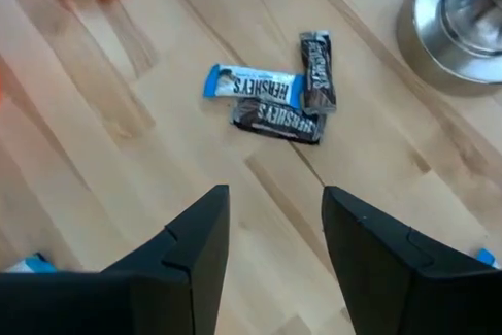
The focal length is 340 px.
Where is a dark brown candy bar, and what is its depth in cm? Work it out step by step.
Location: (269, 119)
Endpoints: (232, 110), (322, 131)
Span in pixels = √((322 - 232)² + (131 - 110)²) = 92 px
Actual span ≈ 8.3 cm
Distance from the camera = focal length · actual span / span in pixels = 340 · 8.3 / 92 = 30.7 cm
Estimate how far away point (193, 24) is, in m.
0.335
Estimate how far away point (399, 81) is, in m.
0.315
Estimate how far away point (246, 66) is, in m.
0.325
